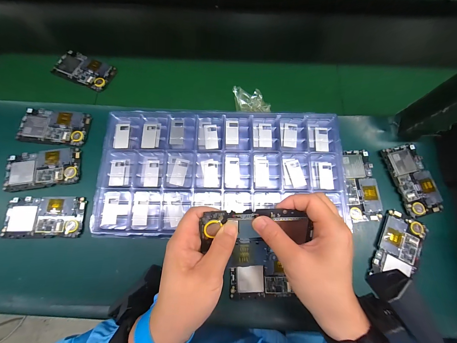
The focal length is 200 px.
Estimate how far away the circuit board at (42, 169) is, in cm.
36.0
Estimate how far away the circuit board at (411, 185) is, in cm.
35.7
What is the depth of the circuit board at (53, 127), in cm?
38.2
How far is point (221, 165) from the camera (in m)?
0.324
